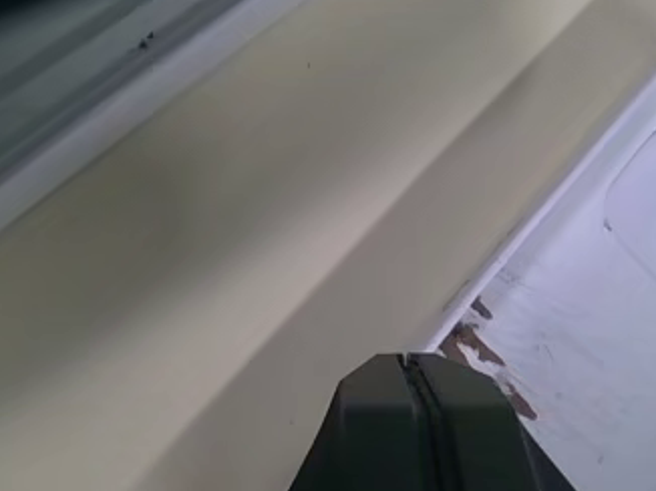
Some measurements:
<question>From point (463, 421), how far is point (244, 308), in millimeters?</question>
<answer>Roughly 90 millimeters.</answer>
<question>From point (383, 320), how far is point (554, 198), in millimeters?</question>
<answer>Roughly 46 millimeters.</answer>
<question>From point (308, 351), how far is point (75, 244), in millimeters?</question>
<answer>Roughly 49 millimeters.</answer>
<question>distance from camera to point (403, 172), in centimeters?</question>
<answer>Roughly 17.7 centimeters.</answer>
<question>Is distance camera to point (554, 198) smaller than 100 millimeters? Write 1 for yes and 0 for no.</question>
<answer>0</answer>
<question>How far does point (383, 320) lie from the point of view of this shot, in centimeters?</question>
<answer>Roughly 16.4 centimeters.</answer>
